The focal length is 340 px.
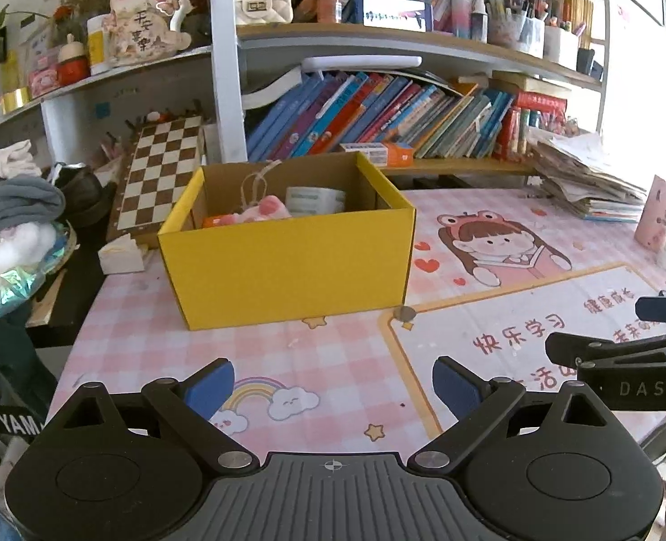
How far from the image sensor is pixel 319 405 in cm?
26.9

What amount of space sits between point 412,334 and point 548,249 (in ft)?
1.092

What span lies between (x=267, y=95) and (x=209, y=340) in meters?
0.456

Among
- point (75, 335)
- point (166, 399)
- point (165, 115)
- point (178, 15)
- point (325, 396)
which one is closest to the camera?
point (166, 399)

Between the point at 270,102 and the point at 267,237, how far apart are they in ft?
1.301

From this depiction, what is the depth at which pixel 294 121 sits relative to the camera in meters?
0.635

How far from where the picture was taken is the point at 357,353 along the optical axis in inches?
12.56

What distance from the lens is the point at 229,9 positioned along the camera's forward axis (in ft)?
1.349

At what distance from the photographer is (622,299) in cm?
36.9

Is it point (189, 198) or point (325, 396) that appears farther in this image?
point (189, 198)

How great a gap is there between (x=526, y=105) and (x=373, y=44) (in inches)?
17.42

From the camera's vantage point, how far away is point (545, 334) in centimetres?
32.7

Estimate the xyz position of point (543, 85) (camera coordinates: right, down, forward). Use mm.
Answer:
(556, -496, 663)

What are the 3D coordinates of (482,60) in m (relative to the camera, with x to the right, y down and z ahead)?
(0.355, -0.507, 0.632)

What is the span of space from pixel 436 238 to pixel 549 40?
23.47 inches

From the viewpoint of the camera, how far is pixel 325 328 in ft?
1.140

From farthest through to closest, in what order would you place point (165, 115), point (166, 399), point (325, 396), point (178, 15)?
1. point (165, 115)
2. point (178, 15)
3. point (325, 396)
4. point (166, 399)

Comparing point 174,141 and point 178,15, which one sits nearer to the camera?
point 178,15

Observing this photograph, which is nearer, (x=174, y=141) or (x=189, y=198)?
(x=189, y=198)

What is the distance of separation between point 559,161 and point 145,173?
82.7cm

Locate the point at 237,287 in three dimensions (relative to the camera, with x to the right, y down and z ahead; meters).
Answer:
(-0.093, 0.016, 0.320)

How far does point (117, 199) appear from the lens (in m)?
0.476

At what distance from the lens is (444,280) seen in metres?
0.413
